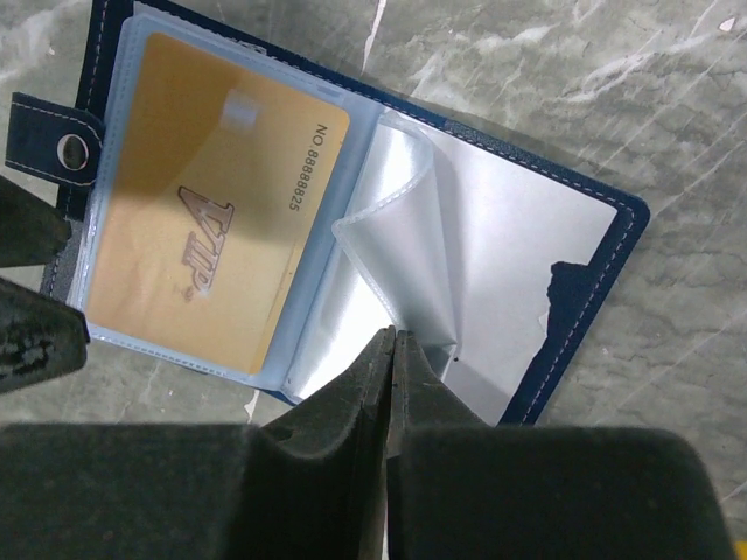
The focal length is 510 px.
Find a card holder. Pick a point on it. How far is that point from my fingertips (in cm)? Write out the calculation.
Where the fingertips would meet: pixel (394, 341), depth ≈ 14.9 cm
Card holder: pixel (472, 242), depth ≈ 14.2 cm
Ahead = object depth - fingertip depth = 14.2 - 14.9 = -0.7 cm
Right of the fingertips ≈ 2.2 cm
Down from the fingertips ≈ -2.9 cm
Straight-line distance = √(ahead² + right² + down²) = √((-0.7)² + 2.2² + (-2.9)²) = 3.7 cm
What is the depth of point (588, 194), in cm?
13.3
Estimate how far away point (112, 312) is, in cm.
14.9
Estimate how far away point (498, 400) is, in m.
0.150
